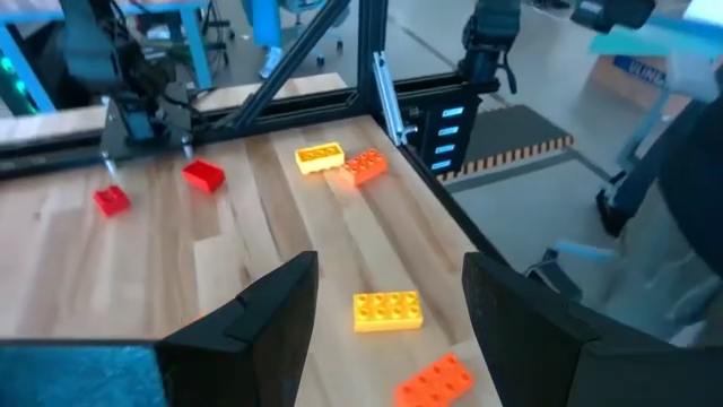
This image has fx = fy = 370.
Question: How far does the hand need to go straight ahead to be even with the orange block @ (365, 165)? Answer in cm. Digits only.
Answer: 41

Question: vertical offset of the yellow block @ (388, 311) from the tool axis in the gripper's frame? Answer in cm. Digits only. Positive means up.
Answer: -16

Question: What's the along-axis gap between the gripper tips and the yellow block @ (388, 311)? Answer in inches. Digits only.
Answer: 8

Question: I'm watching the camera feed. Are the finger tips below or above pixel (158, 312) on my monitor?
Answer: above

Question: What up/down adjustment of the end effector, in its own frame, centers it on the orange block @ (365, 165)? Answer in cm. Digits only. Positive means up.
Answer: -7

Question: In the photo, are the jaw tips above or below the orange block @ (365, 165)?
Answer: below

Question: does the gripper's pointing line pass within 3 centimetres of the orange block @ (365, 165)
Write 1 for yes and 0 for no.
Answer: 0

